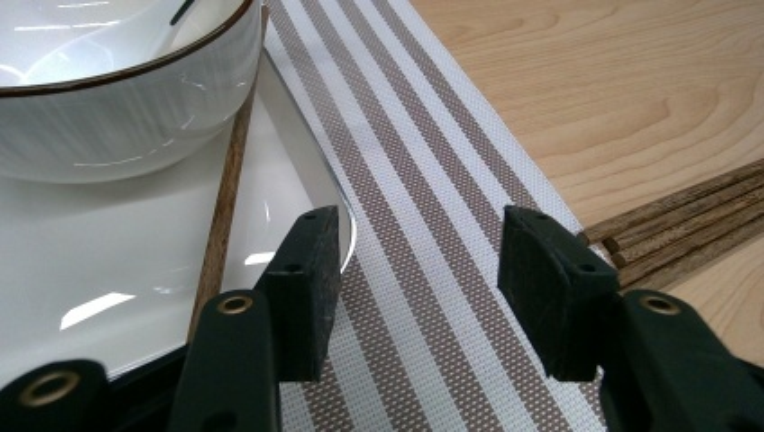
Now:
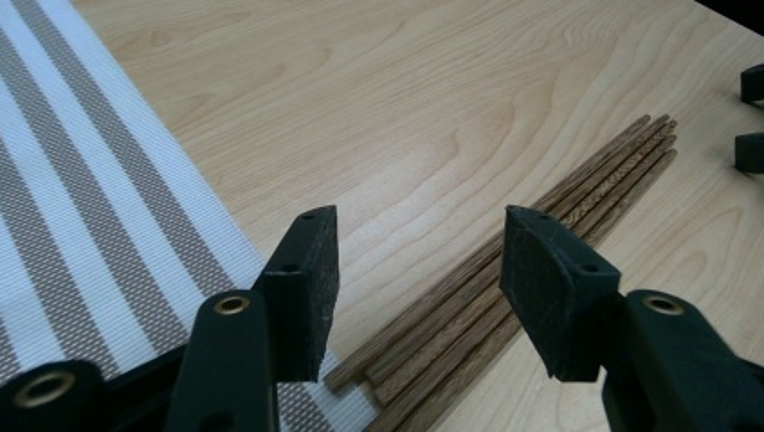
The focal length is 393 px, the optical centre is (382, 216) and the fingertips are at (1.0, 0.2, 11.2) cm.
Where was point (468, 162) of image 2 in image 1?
[678, 124]
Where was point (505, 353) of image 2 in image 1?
[723, 259]
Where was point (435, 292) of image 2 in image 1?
[662, 202]
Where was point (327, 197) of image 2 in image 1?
[565, 119]
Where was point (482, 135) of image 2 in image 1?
[689, 108]
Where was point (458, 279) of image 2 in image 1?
[681, 199]
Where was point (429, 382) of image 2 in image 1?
[662, 258]
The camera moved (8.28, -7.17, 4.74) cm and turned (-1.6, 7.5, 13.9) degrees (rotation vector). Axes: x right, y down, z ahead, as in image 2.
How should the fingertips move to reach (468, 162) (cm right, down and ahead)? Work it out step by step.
Same point in image 1: (678, 124)
Lens distortion: small
With the camera's turn undone = (678, 124) rotated by (1.6, -7.5, -13.9) degrees = (578, 62)
Parallax in x = 578 - 468 = 110 px
Pixels from centre = 578 - 382 = 196 px
Depth = (focal length * move right - pixels from centre * move ahead) / parallax = (393 * 8.28 - 196 * 4.74) / 110 = (3254.04 - 929.04) / 110 = 2325 / 110 = 21.1 cm
Right of the camera = (x - centre x) * depth / focal length = (468 - 382) * 21.1 / 393 = 4.6 cm
Down from the camera = (y - centre y) * depth / focal length = (162 - 216) * 21.1 / 393 = -2.9 cm
Offset = (right, down, depth) - fingertips = (4.6, -2.9, 21.1) - (1.0, 0.2, 11.2) = (3.6, -3.1, 9.9) cm
Between the fingers? no
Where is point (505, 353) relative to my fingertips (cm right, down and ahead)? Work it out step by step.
Same point in image 1: (723, 259)
Lens distortion: small
With the camera's turn undone = (723, 259) rotated by (1.6, -7.5, -13.9) degrees = (641, 175)
Parallax in y = 175 - 353 = -178 px
Pixels from centre = 175 - 216 = -41 px
Depth = (focal length * move down - pixels from centre * move ahead) / parallax = (393 * (-7.17) - (-41) * 4.74) / (-178) = (-2817.81 - (-194.34)) / (-178) = -2623.47 / (-178) = 14.7 cm
Right of the camera = (x - centre x) * depth / focal length = (505 - 382) * 14.7 / 393 = 4.6 cm
Down from the camera = (y - centre y) * depth / focal length = (353 - 216) * 14.7 / 393 = 5.1 cm
Offset = (right, down, depth) - fingertips = (4.6, 5.1, 14.7) - (1.0, 0.2, 11.2) = (3.6, 4.9, 3.5) cm
Between the fingers? no
